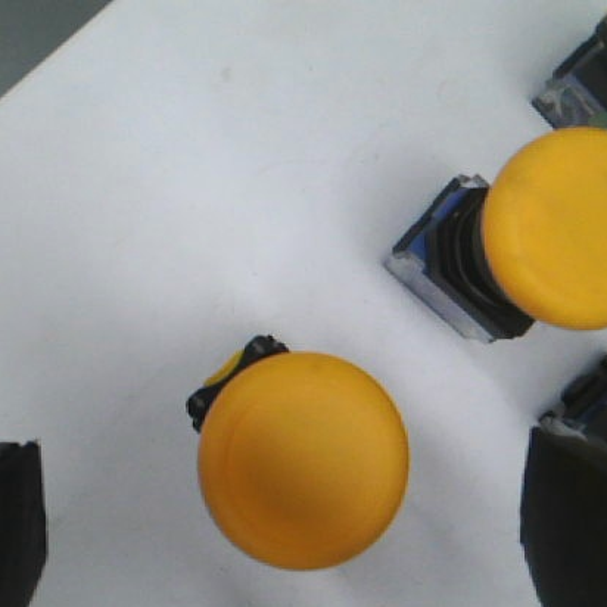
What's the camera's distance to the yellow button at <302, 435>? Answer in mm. ~128 mm.
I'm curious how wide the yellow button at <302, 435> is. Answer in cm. ~3.8 cm.
